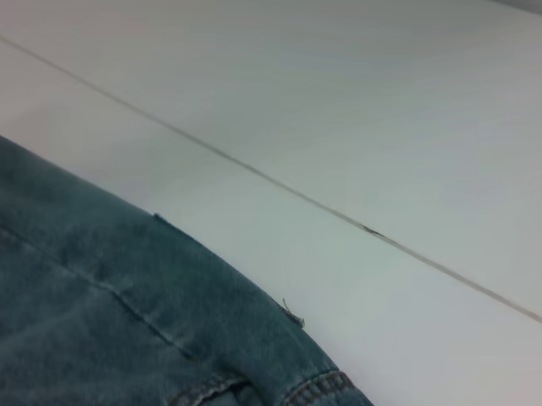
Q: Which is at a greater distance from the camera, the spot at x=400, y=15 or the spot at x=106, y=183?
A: the spot at x=400, y=15
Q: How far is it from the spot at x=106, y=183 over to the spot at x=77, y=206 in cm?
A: 7.2 centimetres
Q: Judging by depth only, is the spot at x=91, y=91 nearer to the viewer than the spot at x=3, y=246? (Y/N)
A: N
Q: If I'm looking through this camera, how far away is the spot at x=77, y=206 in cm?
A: 38.9 centimetres
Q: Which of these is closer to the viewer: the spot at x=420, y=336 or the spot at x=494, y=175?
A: the spot at x=420, y=336
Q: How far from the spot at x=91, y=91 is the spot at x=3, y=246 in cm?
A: 23.4 centimetres
